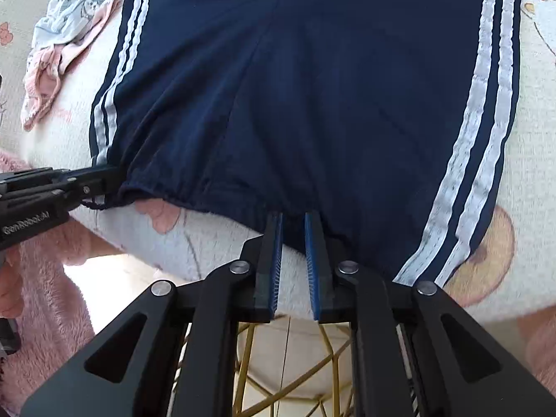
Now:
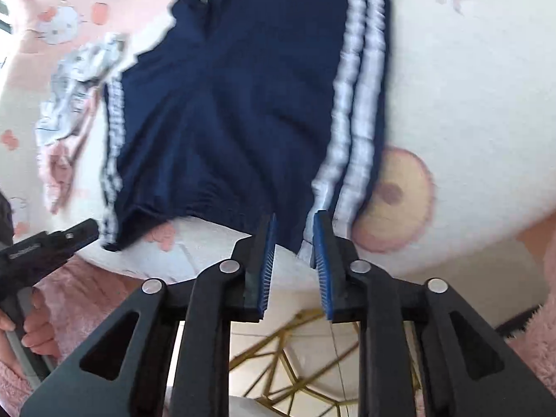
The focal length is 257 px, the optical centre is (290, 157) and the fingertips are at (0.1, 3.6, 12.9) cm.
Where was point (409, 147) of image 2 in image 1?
[507, 209]
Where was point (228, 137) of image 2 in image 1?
[298, 111]
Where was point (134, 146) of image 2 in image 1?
[149, 78]
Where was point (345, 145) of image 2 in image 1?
[457, 186]
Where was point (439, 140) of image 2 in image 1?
[531, 211]
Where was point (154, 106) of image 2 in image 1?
[193, 36]
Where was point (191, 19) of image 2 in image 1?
out of view
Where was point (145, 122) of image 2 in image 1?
[174, 52]
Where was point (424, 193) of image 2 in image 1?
[503, 261]
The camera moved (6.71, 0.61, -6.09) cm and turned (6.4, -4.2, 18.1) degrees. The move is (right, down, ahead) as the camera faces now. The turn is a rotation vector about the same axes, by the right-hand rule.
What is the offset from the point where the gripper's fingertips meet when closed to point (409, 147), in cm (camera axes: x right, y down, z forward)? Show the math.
Match in image 1: (507, 209)
Lens distortion: too large to triangulate
Estimated depth ≈ 16.4 cm
Right of the camera ≈ 8.2 cm
Down from the camera ≈ -0.6 cm
Offset = (right, down, depth) - fingertips = (8.2, -0.6, 16.4) - (0.1, 3.6, 12.9) = (8.1, -4.2, 3.5) cm
If I closed now, would that point be between the fingertips? no
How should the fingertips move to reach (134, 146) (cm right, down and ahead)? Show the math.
Match in image 1: (149, 78)
Lens distortion: too large to triangulate
Estimated depth ≈ 27.0 cm
Right of the camera ≈ -19.0 cm
Down from the camera ≈ -1.3 cm
Offset = (right, down, depth) - fingertips = (-19.0, -1.3, 27.0) - (0.1, 3.6, 12.9) = (-19.1, -4.9, 14.1) cm
If I closed now, would that point be between the fingertips? no
